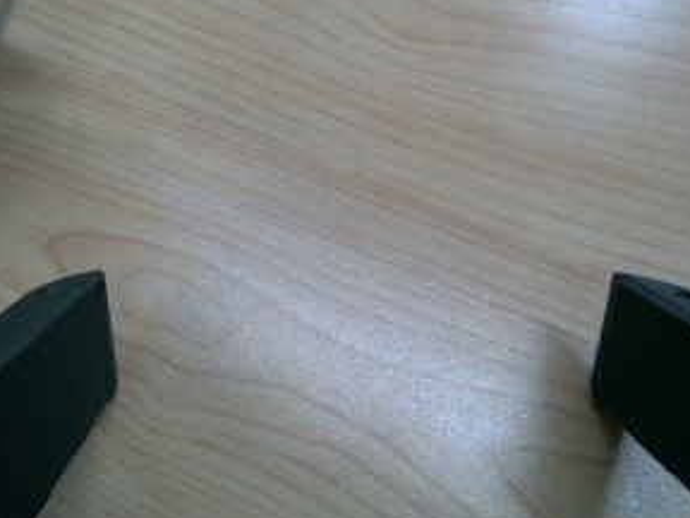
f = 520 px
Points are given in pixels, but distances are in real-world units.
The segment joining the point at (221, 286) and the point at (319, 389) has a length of 0.030 m.
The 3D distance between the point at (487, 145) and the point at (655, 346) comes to 0.066 m.
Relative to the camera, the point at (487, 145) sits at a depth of 0.129 m.
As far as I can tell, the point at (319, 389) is 0.099 m from the camera.
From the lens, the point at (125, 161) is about 0.120 m away.
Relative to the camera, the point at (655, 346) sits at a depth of 0.077 m.
